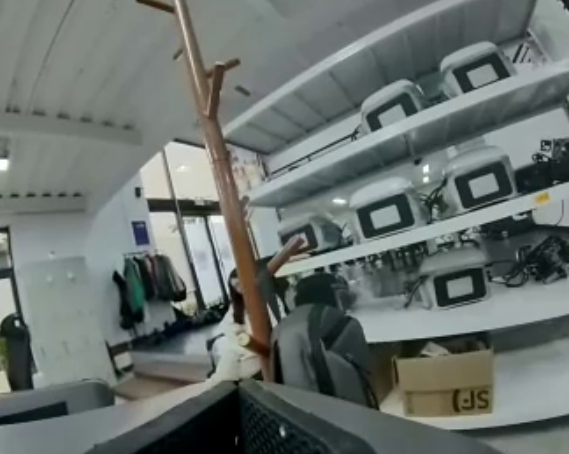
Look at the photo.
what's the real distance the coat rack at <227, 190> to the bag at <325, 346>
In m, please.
0.254 metres
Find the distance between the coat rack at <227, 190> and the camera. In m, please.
0.388 metres
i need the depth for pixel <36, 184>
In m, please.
2.535 metres
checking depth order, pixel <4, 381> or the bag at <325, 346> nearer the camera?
The bag at <325, 346>
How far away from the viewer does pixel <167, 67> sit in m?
1.921 metres
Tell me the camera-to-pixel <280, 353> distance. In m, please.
0.270 metres
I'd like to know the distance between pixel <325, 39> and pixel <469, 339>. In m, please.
4.425 metres
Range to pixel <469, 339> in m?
1.051 metres
